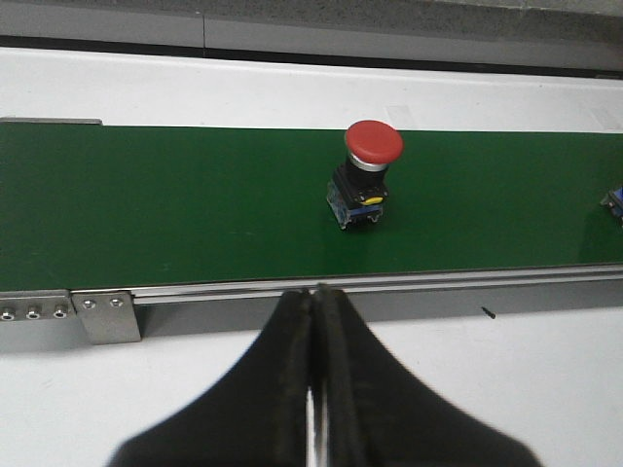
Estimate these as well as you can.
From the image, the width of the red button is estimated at 37 millimeters.
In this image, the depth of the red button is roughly 299 millimeters.
